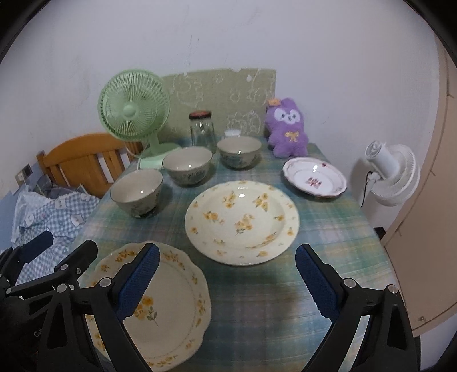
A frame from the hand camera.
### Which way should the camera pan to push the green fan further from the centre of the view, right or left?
right

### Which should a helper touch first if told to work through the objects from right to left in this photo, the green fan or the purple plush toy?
the purple plush toy

